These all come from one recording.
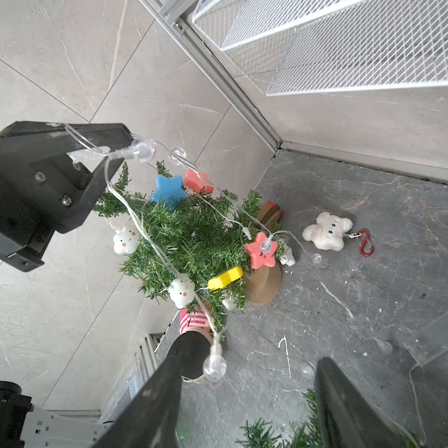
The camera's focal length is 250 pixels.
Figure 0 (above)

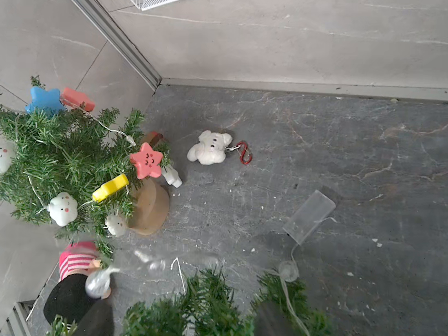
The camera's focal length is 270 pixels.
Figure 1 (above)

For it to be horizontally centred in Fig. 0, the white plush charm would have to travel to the left.
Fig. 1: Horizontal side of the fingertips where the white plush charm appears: left
